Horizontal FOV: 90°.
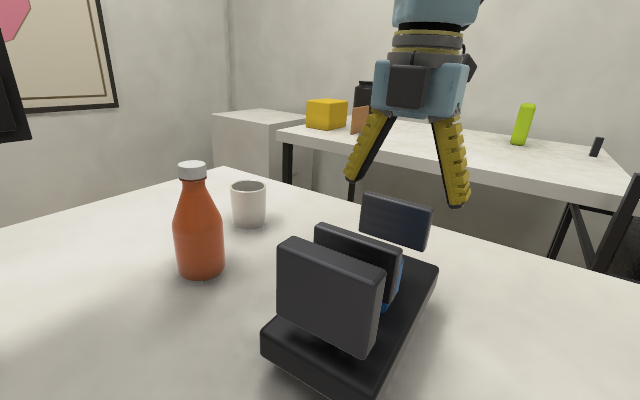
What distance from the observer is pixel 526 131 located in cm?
140.6

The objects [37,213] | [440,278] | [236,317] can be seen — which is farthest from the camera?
[37,213]

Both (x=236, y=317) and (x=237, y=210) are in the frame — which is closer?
(x=236, y=317)

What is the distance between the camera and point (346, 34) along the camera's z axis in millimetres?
2117

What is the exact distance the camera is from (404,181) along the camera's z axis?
2210mm

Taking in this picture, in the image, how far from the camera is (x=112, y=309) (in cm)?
38.5

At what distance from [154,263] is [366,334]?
14.40 inches

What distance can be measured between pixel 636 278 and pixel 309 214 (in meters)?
1.041

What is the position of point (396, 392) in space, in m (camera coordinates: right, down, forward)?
(0.073, 0.185, 0.307)

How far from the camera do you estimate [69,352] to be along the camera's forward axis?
1.073 ft

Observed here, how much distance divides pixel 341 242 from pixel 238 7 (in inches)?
109.29

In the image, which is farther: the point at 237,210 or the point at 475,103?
the point at 475,103

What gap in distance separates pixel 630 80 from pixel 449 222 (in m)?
1.116

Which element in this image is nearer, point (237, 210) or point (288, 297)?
point (288, 297)

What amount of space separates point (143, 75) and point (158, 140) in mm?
448

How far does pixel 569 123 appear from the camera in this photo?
164.3 cm

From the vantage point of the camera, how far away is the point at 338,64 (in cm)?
220.9

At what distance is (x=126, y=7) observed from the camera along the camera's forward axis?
6.430 feet

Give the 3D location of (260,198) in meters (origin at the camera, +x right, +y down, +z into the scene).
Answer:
(-0.106, -0.003, 0.570)

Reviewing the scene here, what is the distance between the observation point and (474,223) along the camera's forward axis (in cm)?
204.5

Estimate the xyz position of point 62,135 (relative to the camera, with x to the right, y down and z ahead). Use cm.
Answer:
(-148.7, -37.3, 184.8)

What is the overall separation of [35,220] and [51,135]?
5.380 ft

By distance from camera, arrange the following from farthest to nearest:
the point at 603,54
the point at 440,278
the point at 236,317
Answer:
1. the point at 603,54
2. the point at 440,278
3. the point at 236,317
